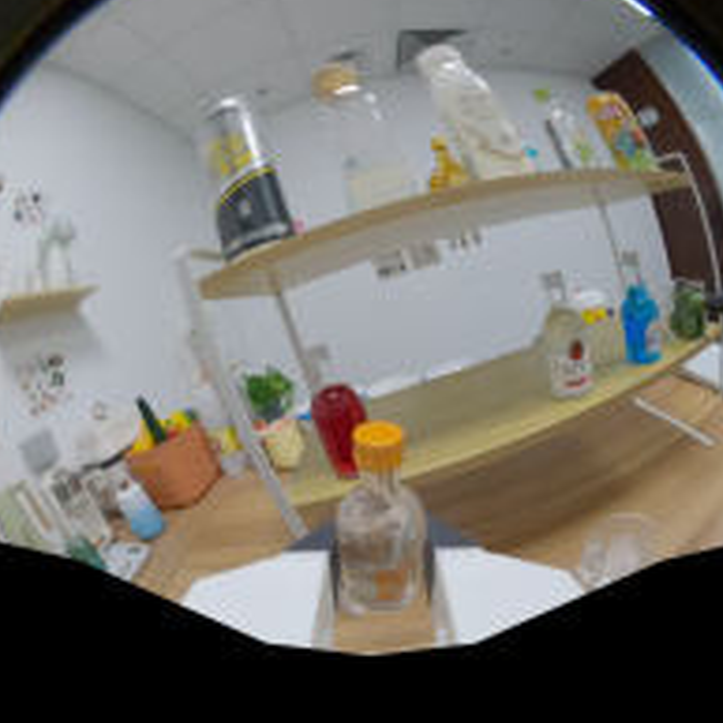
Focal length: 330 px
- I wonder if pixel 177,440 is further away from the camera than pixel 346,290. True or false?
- False
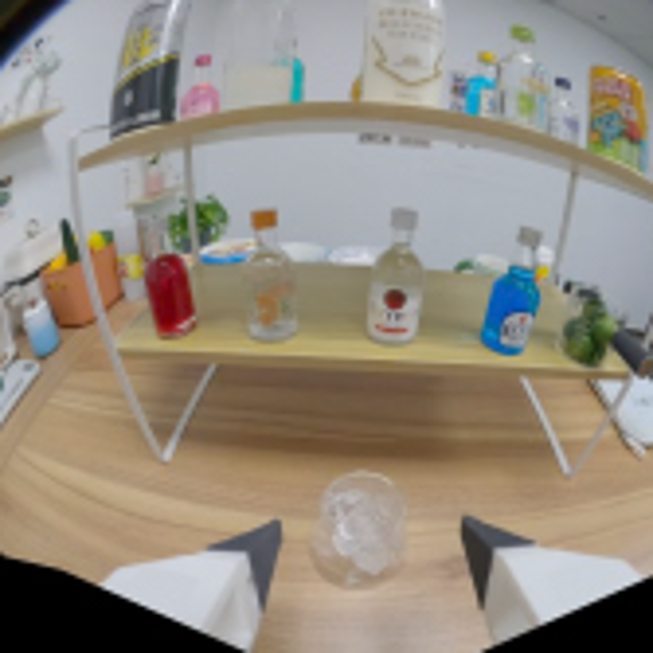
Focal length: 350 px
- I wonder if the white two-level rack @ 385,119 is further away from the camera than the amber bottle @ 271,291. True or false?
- False
